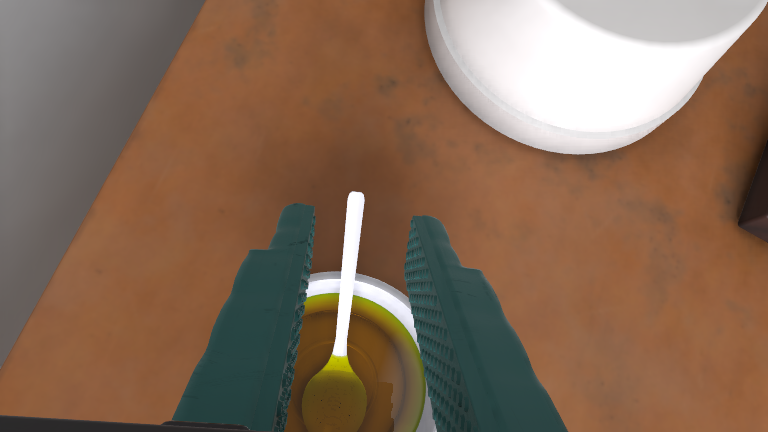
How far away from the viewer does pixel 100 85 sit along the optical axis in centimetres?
62.5

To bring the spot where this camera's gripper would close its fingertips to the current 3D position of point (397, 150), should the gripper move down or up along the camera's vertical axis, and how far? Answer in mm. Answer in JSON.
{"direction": "up", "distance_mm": 54}

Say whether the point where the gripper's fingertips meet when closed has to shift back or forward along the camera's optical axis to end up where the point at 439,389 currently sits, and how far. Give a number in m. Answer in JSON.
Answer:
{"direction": "back", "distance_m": 0.078}

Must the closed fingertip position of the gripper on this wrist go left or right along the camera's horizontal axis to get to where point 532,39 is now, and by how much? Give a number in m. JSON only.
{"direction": "right", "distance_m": 0.094}

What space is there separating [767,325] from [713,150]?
12.8cm

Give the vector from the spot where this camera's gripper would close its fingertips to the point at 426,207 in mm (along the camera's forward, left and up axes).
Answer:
(173, -37, 15)

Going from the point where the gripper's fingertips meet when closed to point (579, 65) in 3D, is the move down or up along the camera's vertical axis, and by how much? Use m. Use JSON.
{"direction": "up", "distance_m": 0.095}

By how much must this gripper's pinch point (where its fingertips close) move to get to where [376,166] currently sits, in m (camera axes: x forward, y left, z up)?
(0.176, -0.003, 0.042)

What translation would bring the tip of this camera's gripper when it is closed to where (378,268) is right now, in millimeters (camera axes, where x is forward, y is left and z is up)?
(159, -5, -25)

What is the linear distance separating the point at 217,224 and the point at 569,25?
0.238 metres

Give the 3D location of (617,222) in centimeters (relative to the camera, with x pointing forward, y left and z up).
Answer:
(39.5, -16.2, -0.5)

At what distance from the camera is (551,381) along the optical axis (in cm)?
36.1

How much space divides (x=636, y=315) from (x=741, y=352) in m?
0.076

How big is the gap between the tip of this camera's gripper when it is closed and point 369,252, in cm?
16.1

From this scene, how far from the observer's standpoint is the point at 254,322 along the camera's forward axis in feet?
0.395

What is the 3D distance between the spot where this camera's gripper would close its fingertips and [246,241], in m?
0.172

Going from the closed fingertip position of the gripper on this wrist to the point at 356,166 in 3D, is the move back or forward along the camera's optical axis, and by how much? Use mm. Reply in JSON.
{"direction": "forward", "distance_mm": 175}

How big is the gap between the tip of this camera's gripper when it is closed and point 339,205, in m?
0.168

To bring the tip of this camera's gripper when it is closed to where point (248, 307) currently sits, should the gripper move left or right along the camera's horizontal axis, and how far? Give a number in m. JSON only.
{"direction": "left", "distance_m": 0.022}

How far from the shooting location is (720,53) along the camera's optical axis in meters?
0.331
